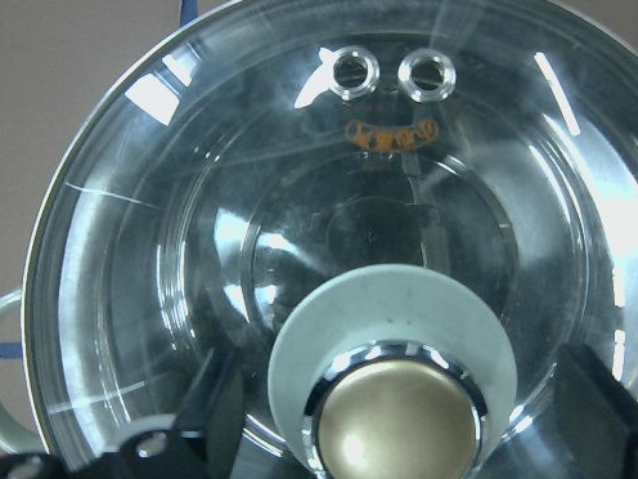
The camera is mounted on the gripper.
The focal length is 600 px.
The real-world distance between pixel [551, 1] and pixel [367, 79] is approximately 6 centimeters.
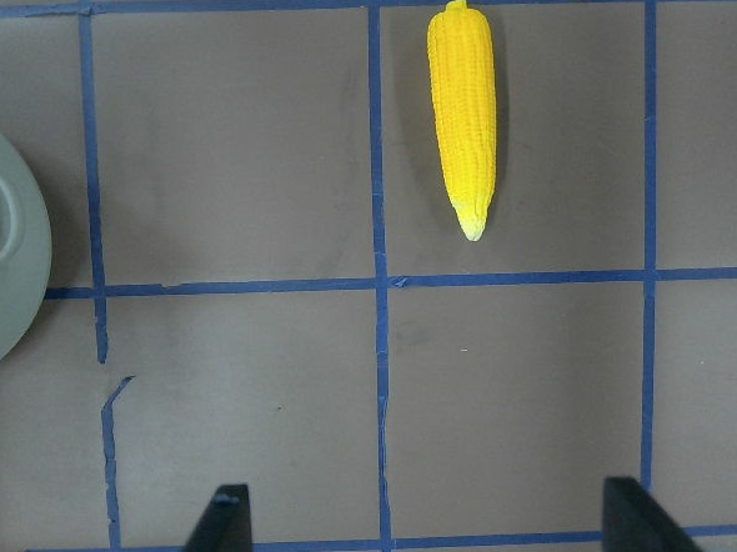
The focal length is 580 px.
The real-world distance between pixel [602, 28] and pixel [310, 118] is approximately 26 centimeters.
